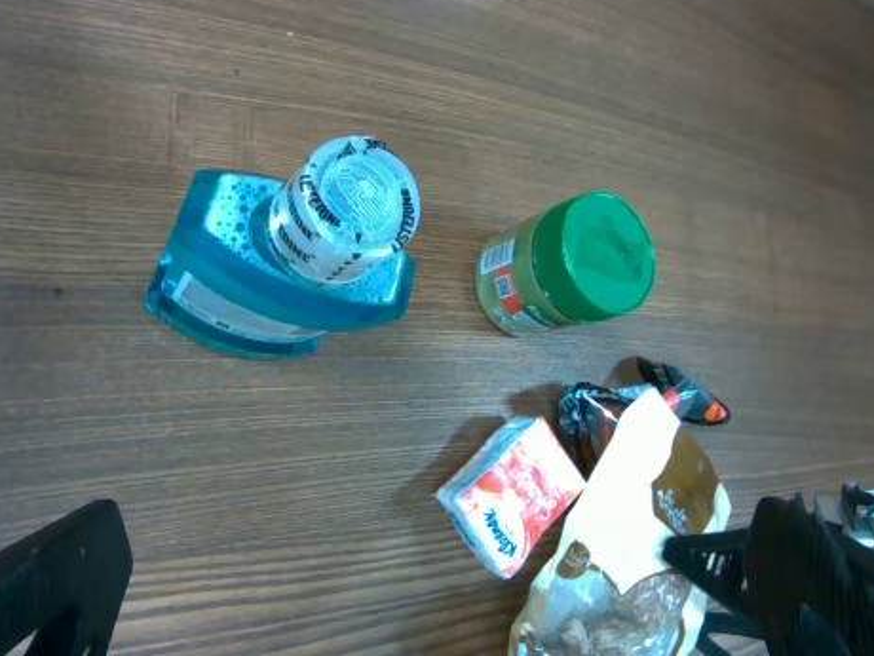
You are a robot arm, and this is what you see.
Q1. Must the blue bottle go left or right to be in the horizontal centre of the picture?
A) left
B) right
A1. B)

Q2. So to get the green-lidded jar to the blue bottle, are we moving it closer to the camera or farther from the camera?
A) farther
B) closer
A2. B)

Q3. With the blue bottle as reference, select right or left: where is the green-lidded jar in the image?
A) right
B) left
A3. A)

